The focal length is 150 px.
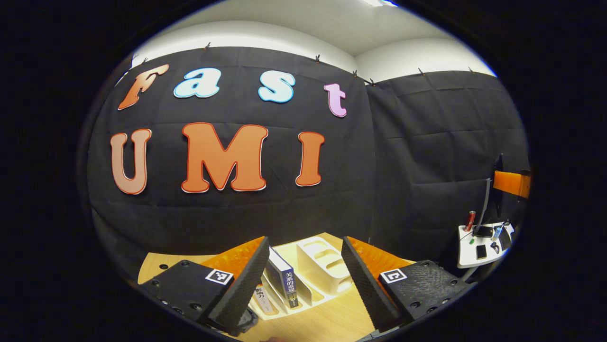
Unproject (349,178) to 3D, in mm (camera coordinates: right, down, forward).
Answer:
(317, 37, 999)

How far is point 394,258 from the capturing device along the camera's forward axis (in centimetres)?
8.4

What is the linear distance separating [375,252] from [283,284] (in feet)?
1.089

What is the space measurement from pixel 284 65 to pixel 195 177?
869 mm

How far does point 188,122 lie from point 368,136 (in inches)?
47.42

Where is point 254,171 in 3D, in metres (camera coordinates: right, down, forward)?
(-0.216, -0.012, 0.654)

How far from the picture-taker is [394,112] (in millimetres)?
1036

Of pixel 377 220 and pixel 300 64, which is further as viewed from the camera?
pixel 377 220

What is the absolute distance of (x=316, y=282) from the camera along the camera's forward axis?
0.445 m

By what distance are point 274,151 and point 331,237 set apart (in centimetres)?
67.9

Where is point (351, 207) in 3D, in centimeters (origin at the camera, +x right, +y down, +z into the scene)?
(34.5, 27.3, 101.8)

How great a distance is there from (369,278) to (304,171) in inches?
29.64

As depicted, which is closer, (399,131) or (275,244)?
(275,244)

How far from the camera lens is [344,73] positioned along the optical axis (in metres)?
0.979

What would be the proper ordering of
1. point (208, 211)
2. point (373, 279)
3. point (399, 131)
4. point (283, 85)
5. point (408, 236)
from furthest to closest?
point (399, 131) > point (408, 236) > point (283, 85) > point (208, 211) > point (373, 279)

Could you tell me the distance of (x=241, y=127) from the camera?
0.609m

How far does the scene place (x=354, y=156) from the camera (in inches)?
40.01

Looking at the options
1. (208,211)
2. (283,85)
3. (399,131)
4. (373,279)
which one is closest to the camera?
(373,279)

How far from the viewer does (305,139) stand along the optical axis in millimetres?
798

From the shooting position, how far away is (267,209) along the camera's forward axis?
71.9cm

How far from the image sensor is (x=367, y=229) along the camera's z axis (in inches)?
43.18

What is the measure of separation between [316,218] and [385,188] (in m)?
0.634

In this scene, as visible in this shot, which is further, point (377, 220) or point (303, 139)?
point (377, 220)
